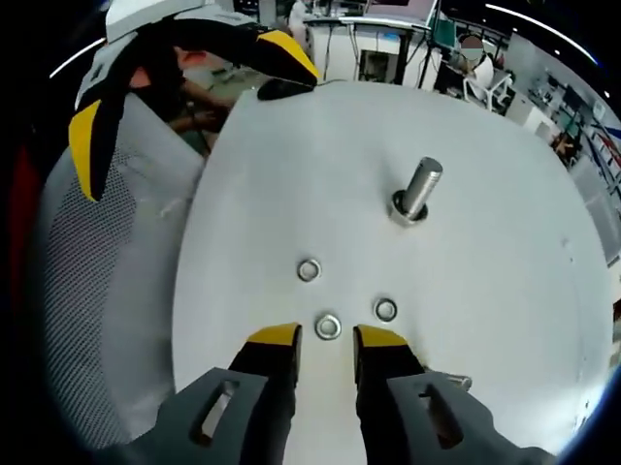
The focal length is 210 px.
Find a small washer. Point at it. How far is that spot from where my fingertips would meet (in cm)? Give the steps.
Where the fingertips would meet: at (325, 330), depth ~ 12.5 cm
Small washer: at (328, 328), depth ~ 13.6 cm
Ahead = object depth - fingertip depth = 13.6 - 12.5 = 1.1 cm
Right of the fingertips ~ 0.2 cm
Down from the fingertips ~ 0.4 cm
Straight-line distance = sqrt(ahead**2 + right**2 + down**2) = sqrt(1.1**2 + 0.2**2 + 0.4**2) = 1.2 cm
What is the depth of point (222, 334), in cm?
13.3
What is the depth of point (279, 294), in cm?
14.9
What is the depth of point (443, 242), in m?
0.17
